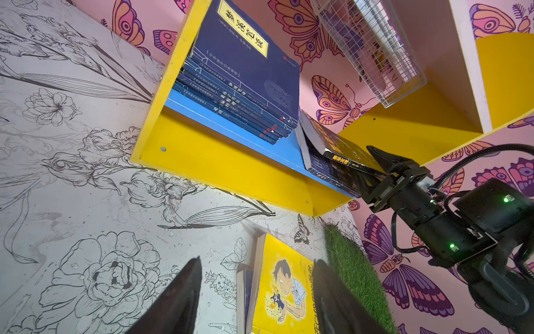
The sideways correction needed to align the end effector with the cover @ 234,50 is 26 mm to the left.
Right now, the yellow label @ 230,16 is 306 mm from the gripper tips.
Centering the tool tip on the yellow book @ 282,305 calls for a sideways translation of 47 mm to the right.
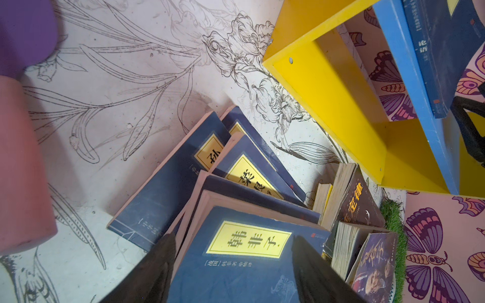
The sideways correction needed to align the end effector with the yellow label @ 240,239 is 7 mm to the right.
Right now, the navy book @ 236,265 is 77 mm from the gripper tips.
